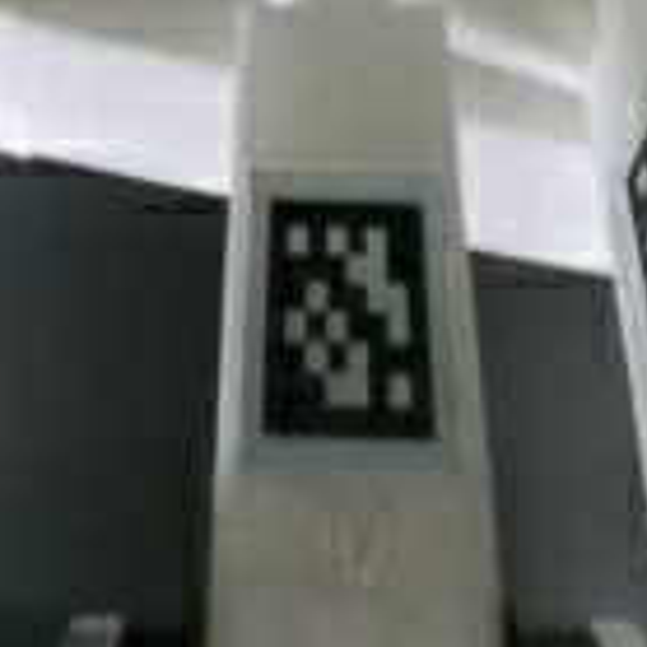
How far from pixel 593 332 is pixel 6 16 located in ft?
0.55

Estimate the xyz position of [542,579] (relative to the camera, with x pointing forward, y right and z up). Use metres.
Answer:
(0.286, 0.083, -0.055)

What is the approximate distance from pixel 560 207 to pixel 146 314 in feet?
0.42

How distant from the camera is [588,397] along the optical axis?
0.24 meters

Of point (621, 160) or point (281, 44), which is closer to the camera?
point (281, 44)

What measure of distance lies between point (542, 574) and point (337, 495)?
230 mm

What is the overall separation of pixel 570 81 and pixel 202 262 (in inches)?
4.43

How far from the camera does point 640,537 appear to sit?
271 mm

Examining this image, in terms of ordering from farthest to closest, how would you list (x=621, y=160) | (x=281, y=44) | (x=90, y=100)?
(x=90, y=100) → (x=621, y=160) → (x=281, y=44)

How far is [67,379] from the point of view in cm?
24.6

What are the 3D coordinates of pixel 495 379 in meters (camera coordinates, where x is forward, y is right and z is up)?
(0.235, 0.054, -0.010)

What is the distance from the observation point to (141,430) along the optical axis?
0.842 ft

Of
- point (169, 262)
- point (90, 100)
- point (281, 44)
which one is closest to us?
point (281, 44)

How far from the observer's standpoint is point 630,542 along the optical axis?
0.27 m

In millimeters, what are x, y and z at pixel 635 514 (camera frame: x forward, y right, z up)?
(265, 110, -38)

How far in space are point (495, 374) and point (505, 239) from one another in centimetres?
7.5

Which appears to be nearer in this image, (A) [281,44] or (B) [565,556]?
(A) [281,44]

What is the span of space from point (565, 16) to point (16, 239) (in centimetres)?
15.8

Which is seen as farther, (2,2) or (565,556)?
(565,556)

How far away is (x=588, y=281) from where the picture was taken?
21.5 centimetres

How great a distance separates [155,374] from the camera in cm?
24.3

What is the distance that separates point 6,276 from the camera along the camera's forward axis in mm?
225

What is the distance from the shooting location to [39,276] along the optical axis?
22.4cm
